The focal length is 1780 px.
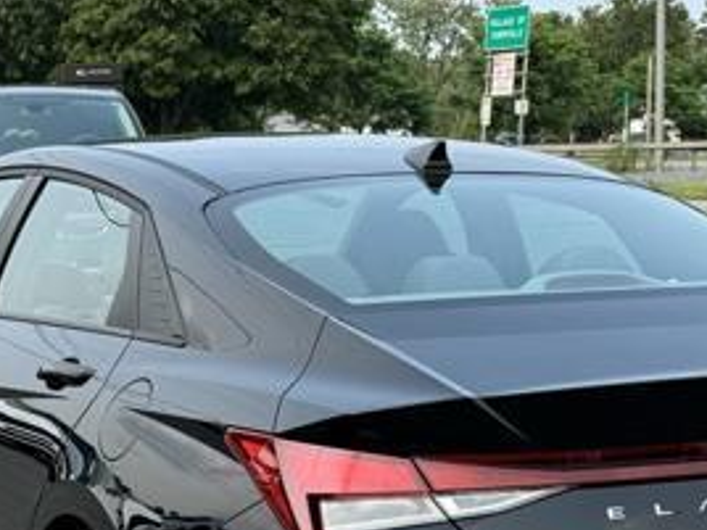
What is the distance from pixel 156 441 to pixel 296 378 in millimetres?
382

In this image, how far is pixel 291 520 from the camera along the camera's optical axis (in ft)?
10.3

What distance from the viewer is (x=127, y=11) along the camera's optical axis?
171 ft

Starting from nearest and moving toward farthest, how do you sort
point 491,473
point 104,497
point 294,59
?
1. point 491,473
2. point 104,497
3. point 294,59

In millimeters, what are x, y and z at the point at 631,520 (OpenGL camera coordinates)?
(493, -453, -3134)

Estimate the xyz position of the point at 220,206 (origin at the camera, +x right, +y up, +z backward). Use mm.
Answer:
(-302, 131, -4064)

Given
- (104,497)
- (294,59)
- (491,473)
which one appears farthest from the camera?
(294,59)

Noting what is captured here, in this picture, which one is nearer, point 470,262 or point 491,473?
point 491,473

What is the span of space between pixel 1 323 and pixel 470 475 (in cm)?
186

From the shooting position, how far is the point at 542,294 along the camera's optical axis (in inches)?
148

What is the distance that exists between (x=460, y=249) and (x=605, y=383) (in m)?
0.93

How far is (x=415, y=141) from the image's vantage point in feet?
16.1

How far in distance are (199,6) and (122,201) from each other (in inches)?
1949

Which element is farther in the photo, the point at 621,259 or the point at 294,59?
the point at 294,59

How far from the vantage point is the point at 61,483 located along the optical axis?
3868 millimetres

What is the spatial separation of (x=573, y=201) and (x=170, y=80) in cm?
4895

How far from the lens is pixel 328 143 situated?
15.7 feet

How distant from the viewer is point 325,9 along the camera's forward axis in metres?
55.1

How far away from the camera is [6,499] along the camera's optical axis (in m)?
4.23

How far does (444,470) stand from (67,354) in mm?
1302

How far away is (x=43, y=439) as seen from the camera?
4.03m

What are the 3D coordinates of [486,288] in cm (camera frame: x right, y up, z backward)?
(29, -5, -384)

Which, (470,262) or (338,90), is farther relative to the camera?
(338,90)
